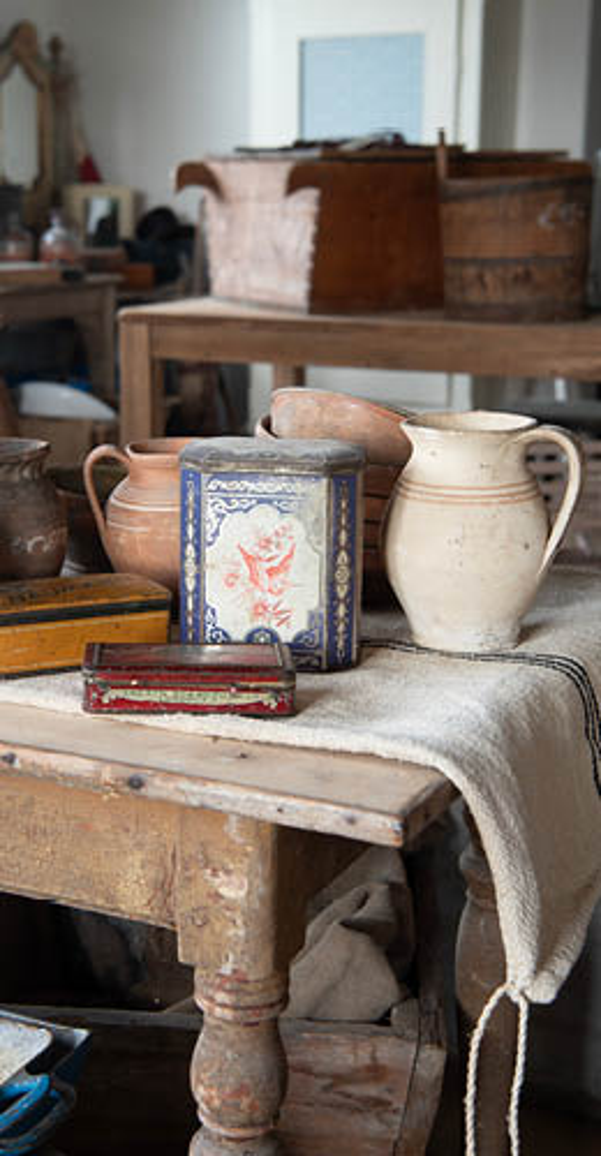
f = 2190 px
> Measured side to side, is the cream ceramic pitcher larger than 0.2 feet? Yes or no?
Yes
